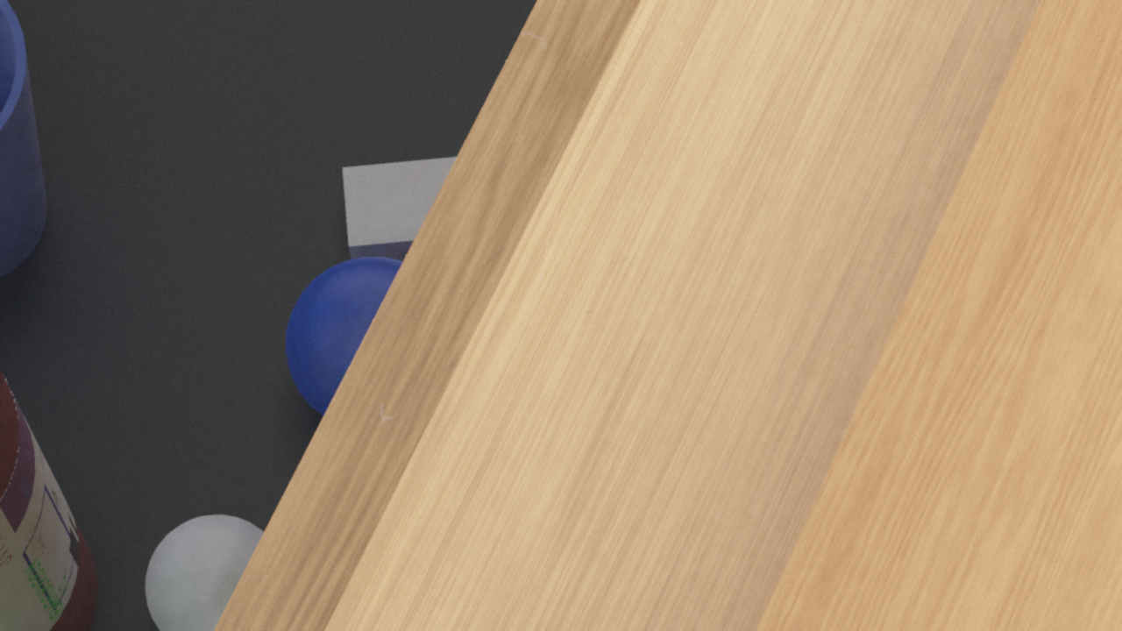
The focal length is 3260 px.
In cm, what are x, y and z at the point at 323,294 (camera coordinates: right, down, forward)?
(-7.6, -0.7, 103.9)

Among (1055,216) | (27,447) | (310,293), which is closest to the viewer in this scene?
(27,447)

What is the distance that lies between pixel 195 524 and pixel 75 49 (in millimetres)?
197

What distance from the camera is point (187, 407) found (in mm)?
1080

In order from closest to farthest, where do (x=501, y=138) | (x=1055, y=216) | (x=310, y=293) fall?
(x=501, y=138)
(x=310, y=293)
(x=1055, y=216)

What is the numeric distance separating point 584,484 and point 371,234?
211 mm

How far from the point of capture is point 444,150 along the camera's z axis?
111.3cm

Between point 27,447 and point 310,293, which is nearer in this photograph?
point 27,447

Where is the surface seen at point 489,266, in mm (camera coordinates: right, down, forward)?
(-15, -10, 671)

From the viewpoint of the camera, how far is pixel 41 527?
3.148ft

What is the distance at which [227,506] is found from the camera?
1.07 meters

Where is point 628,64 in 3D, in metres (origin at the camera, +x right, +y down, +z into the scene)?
(0.015, -0.055, 0.710)

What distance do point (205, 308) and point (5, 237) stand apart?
0.234 feet

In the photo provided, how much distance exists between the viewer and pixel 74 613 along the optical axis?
40.44 inches

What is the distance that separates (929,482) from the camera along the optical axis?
172.1cm

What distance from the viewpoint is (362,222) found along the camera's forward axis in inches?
42.70

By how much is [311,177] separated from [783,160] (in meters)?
0.18

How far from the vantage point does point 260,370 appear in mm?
1085

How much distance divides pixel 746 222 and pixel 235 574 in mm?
193

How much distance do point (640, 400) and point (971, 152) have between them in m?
0.88

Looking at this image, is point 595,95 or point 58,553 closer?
point 595,95

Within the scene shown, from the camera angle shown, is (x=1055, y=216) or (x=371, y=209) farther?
(x=1055, y=216)

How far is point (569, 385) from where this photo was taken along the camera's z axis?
80.6cm
